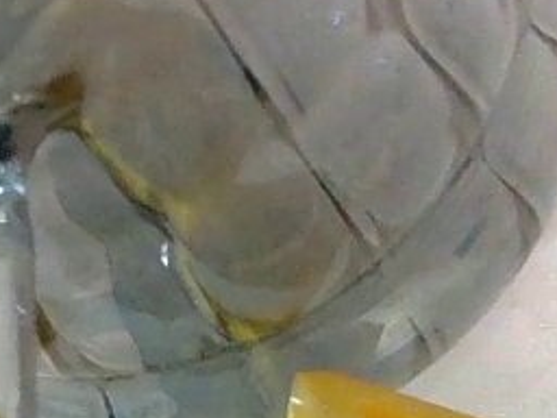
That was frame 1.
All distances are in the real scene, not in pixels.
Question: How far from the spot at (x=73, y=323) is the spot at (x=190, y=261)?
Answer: 1.3cm

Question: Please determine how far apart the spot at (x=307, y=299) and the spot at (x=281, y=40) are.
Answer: 3.0cm

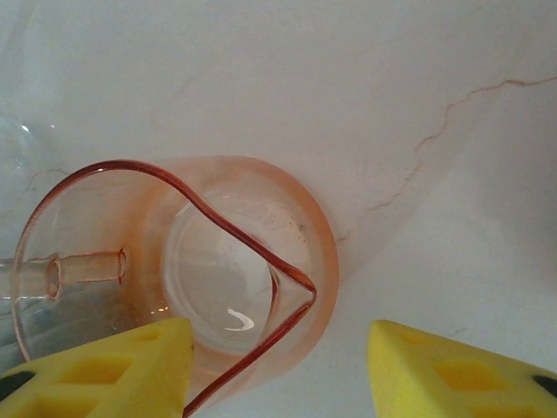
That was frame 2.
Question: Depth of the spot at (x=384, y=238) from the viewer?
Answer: 16.0cm

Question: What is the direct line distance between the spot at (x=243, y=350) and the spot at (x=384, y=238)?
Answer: 8.7cm

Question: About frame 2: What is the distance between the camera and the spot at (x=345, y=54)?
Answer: 17.0cm

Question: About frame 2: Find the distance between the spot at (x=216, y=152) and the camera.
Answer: 18.6cm

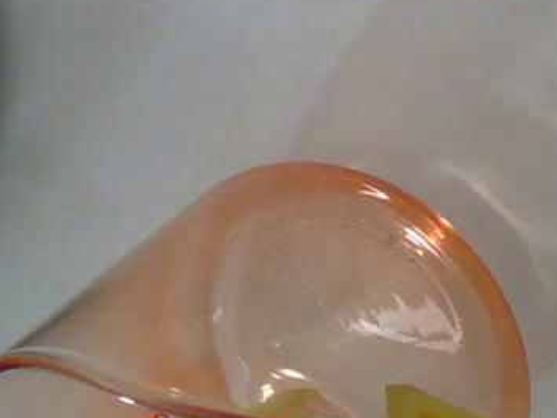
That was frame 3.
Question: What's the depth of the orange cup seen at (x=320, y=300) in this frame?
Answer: 16.6cm

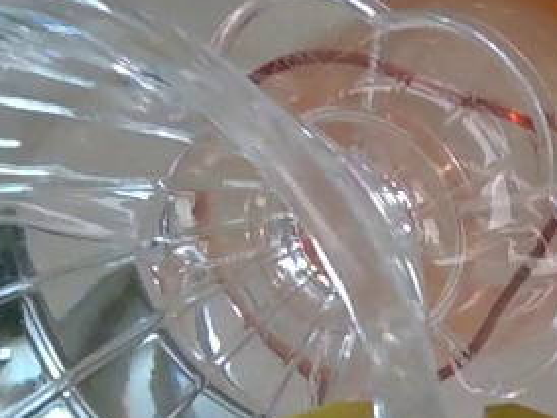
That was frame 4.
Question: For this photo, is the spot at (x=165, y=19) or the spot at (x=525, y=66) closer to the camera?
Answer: the spot at (x=525, y=66)

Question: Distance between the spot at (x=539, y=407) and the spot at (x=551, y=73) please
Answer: 10.6cm

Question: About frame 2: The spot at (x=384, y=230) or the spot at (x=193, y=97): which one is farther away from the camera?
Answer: the spot at (x=193, y=97)

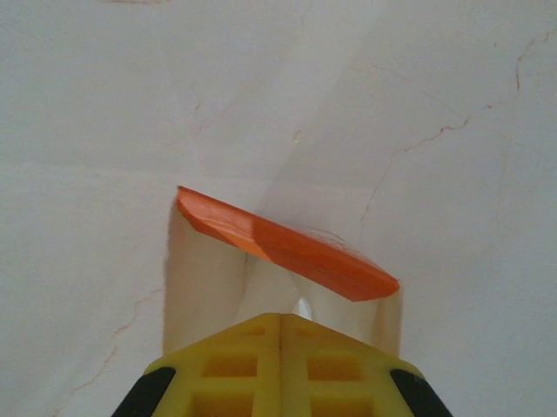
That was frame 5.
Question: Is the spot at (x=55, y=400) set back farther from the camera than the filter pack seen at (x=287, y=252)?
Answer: yep

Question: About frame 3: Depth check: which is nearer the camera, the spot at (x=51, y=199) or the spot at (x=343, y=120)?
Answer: the spot at (x=343, y=120)

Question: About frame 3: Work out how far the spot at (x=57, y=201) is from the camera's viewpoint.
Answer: 20.7cm

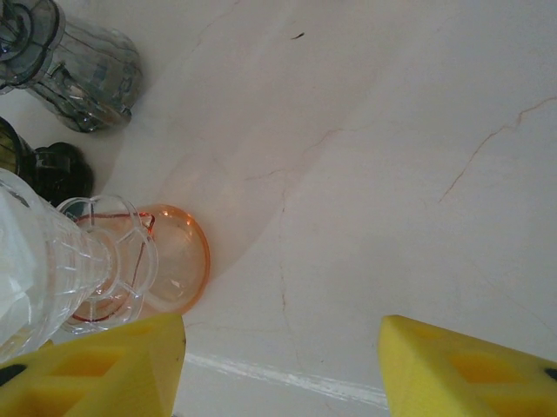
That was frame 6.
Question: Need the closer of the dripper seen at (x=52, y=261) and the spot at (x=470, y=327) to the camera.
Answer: the dripper seen at (x=52, y=261)

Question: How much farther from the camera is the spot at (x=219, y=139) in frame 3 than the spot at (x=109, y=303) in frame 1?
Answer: 9.5cm

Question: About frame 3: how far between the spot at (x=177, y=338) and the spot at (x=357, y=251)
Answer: 5.9cm

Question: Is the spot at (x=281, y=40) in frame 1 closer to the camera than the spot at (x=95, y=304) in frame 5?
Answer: yep

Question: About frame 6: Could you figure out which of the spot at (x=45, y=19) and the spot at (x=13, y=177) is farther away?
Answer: the spot at (x=45, y=19)

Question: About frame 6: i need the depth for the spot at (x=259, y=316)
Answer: 28.7cm

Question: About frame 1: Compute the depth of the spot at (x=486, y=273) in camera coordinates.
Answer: 11.6cm

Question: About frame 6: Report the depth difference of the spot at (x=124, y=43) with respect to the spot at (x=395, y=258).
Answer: 6.3cm

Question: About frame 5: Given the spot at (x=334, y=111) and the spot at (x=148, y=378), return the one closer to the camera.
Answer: the spot at (x=148, y=378)

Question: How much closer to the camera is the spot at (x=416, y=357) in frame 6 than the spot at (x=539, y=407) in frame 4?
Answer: 17.7cm

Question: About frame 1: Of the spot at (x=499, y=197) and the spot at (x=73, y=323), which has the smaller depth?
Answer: the spot at (x=73, y=323)

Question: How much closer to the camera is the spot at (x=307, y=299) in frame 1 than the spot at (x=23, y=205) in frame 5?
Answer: 9.0cm

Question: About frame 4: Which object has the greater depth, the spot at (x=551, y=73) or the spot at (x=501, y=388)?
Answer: the spot at (x=501, y=388)

